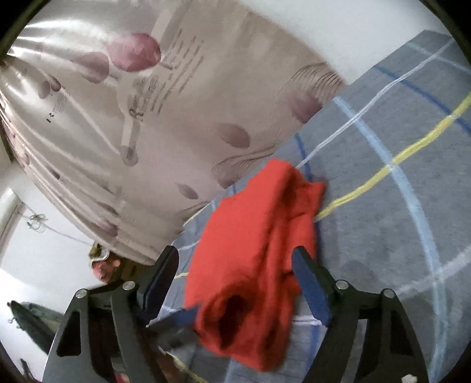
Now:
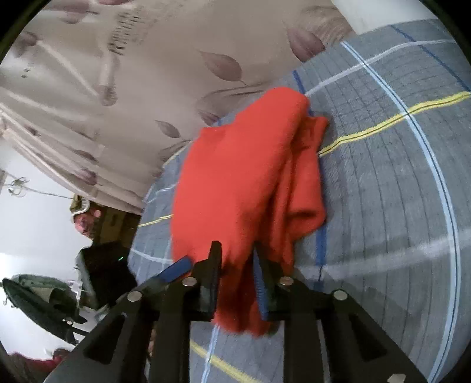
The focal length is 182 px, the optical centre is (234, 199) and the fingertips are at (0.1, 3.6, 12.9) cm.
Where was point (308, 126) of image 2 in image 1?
[304, 193]
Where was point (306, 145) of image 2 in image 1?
[303, 211]
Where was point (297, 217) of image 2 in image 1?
[292, 273]
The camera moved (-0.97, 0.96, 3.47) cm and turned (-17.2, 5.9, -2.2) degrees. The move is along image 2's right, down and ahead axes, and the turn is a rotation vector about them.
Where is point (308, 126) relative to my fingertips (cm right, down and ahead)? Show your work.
In image 1: (304, 193)
Lens distortion: too large to triangulate
Estimated depth ~ 15.9 cm
Right of the camera ~ 7.4 cm
Down from the camera ~ -7.2 cm
From the fingertips = (right, down, depth) - fingertips = (7.4, -7.2, 15.9) - (0.1, 3.6, 12.9) = (7.3, -10.8, 3.0) cm
Would closing now pinch that exact spot? no
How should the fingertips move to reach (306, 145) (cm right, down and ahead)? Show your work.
In image 1: (303, 211)
Lens distortion: too large to triangulate
Estimated depth ~ 15.1 cm
Right of the camera ~ 6.5 cm
Down from the camera ~ -4.9 cm
From the fingertips = (right, down, depth) - fingertips = (6.5, -4.9, 15.1) - (0.1, 3.6, 12.9) = (6.4, -8.5, 2.2) cm
Would closing now pinch that exact spot? no
